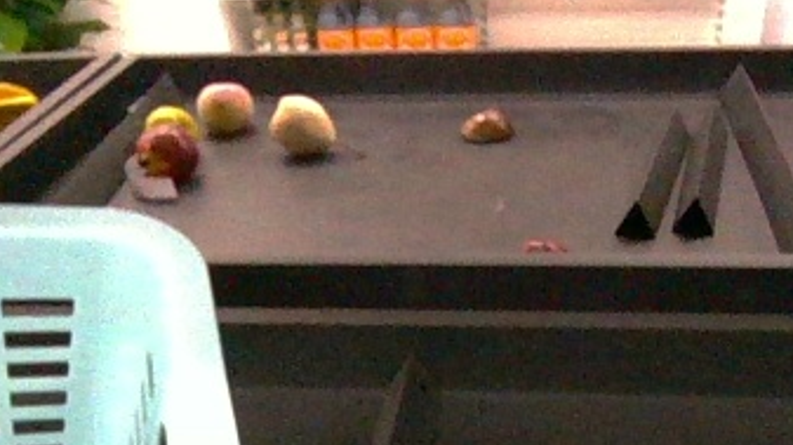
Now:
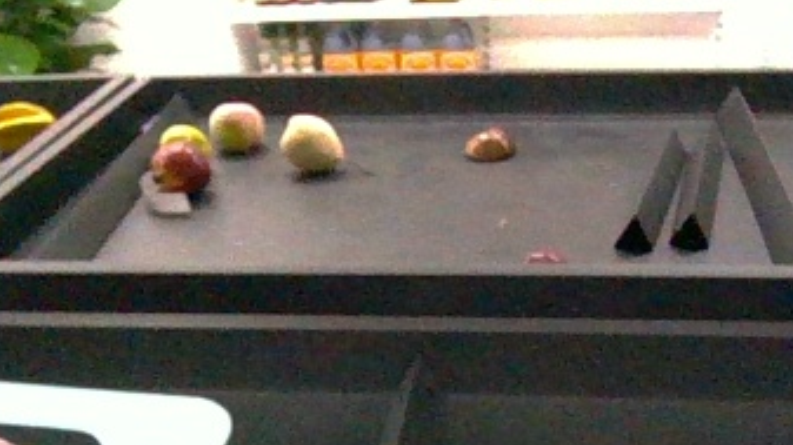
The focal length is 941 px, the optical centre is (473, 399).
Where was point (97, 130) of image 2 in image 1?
[81, 112]
